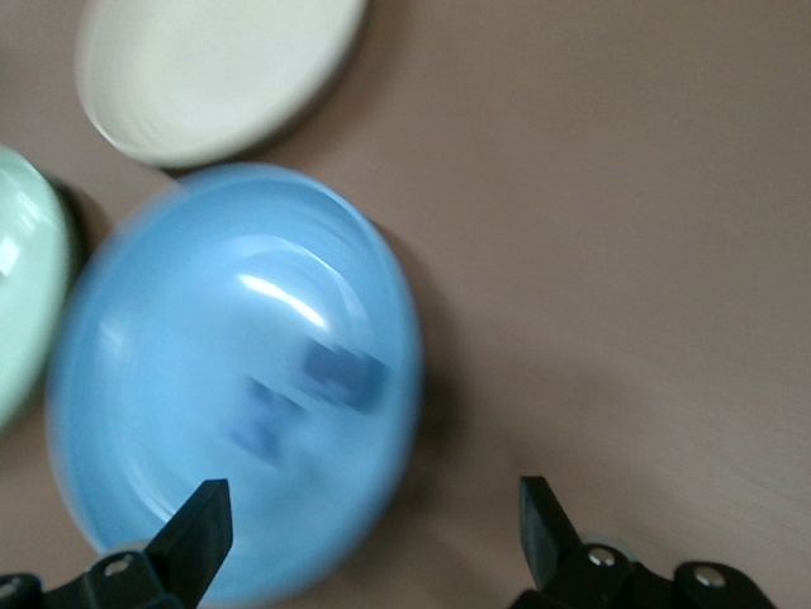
(1) Tell me which is closer to the gripper: the blue plate at pixel (241, 336) or the green plate at pixel (38, 240).
Solution: the blue plate
